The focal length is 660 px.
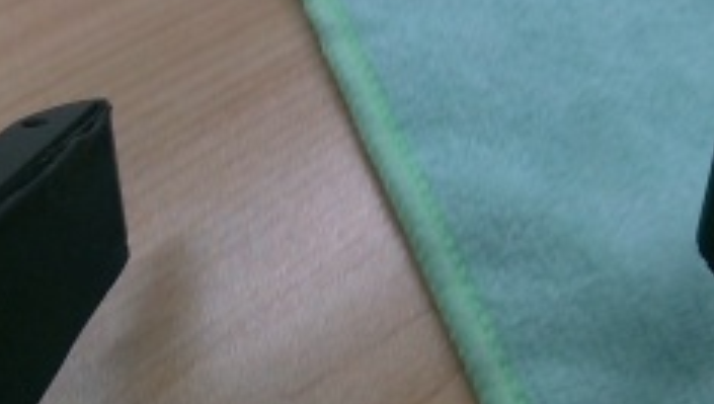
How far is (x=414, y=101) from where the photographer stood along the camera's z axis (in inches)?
5.25

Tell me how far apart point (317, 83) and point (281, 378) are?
5.7 centimetres

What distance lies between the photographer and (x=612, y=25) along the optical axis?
0.143 metres

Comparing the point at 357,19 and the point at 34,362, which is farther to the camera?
the point at 357,19

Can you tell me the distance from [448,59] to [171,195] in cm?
6.3

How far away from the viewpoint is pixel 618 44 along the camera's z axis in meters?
0.141

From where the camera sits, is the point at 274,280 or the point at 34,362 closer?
the point at 34,362

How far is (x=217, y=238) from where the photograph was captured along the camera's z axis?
0.121m

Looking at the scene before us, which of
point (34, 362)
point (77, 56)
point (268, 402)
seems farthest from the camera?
point (77, 56)

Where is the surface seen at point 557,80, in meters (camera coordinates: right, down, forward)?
(0.042, -0.026, 0.137)

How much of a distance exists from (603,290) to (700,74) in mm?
56

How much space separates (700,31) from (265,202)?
10.4 cm

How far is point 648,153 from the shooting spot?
132mm

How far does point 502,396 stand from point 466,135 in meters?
0.049

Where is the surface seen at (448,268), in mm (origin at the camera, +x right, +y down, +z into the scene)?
(17, 12, 121)

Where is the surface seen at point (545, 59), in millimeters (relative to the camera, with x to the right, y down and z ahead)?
(41, -31, 139)

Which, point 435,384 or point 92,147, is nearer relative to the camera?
point 92,147

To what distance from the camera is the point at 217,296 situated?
0.118m

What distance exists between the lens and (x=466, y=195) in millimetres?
126

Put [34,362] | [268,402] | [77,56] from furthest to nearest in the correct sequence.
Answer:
[77,56] > [268,402] > [34,362]

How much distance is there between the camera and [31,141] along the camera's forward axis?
0.081 metres

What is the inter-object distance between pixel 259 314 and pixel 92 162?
1.67 inches

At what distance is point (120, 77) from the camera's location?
132 mm
